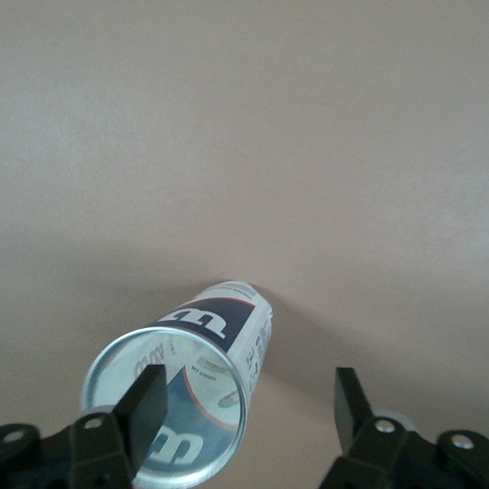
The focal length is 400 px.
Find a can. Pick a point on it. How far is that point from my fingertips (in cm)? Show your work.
Where the fingertips would meet: pixel (250, 398), depth ≈ 16.4 cm
Can: pixel (209, 343), depth ≈ 18.8 cm
Forward = object depth - fingertip depth = 18.8 - 16.4 = 2.4 cm
Right of the fingertips ≈ -2.1 cm
Down from the fingertips ≈ -1.7 cm
Straight-line distance = sqrt(forward^2 + right^2 + down^2) = sqrt(2.4^2 + (-2.1)^2 + (-1.7)^2) = 3.6 cm
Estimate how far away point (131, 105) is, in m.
0.38
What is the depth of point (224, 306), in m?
0.26
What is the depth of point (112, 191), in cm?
38.8
